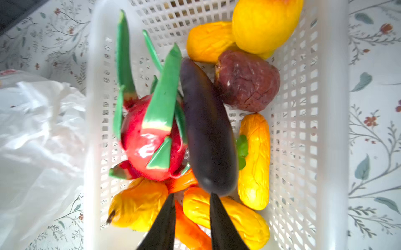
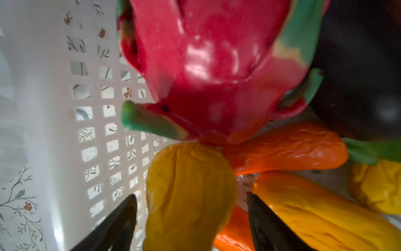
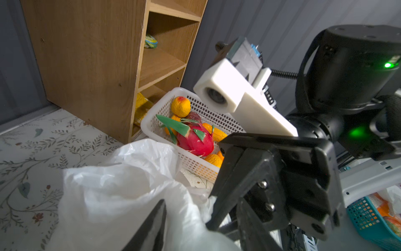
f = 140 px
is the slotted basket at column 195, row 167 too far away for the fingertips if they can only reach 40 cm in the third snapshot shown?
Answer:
no
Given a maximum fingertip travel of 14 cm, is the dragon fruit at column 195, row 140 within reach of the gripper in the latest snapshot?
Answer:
no
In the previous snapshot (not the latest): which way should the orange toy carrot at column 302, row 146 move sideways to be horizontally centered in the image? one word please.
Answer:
left
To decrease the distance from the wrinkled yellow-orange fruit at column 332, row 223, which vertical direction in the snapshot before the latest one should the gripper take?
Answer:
down
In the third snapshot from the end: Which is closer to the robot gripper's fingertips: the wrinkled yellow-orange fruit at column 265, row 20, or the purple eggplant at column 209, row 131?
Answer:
the purple eggplant
